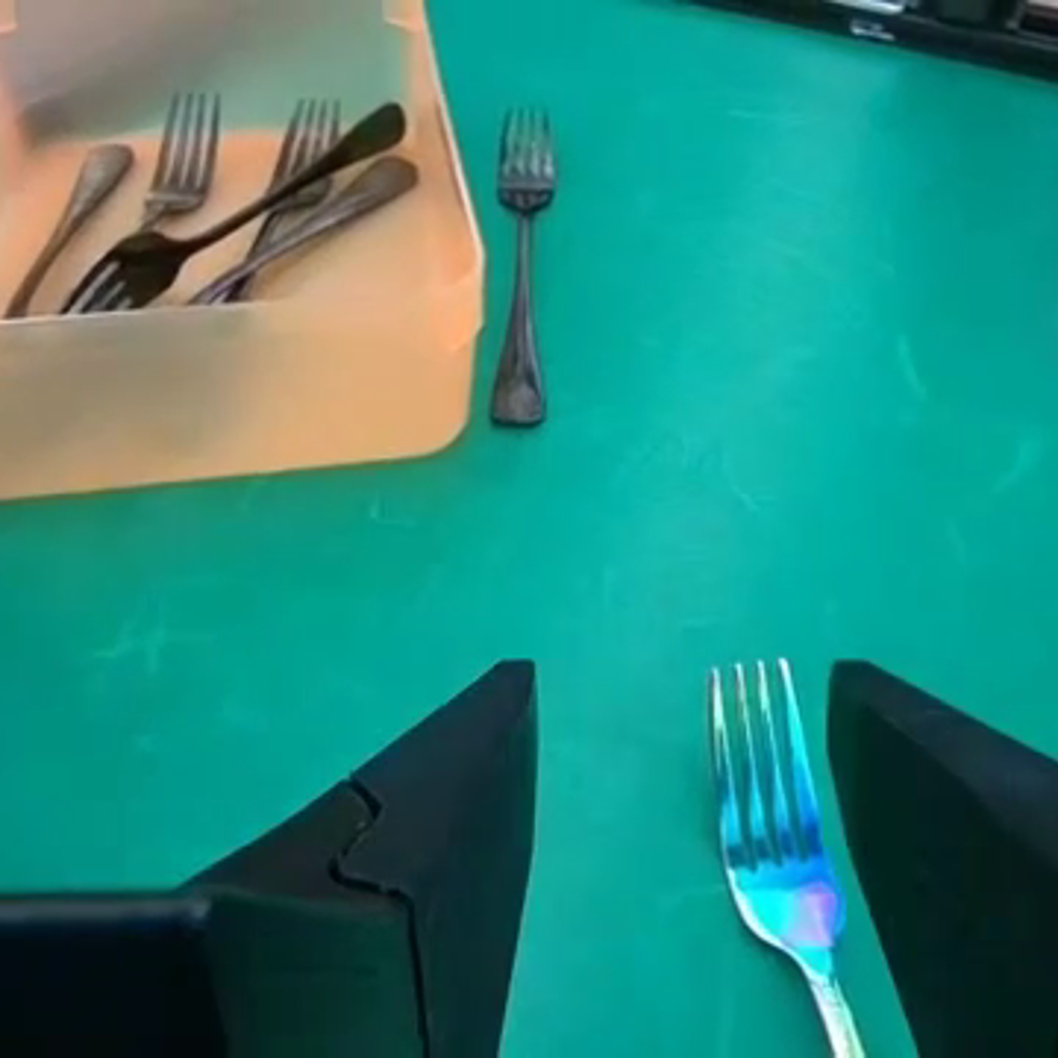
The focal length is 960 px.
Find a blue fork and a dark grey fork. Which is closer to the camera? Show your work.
Blue fork: pixel (780, 877), depth ≈ 22.0 cm
Dark grey fork: pixel (192, 121), depth ≈ 41.7 cm
Comparison: 22.0 < 41.7
Closer to the camera: blue fork
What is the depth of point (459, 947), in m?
0.071
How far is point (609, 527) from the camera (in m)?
0.294
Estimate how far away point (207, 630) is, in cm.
25.9
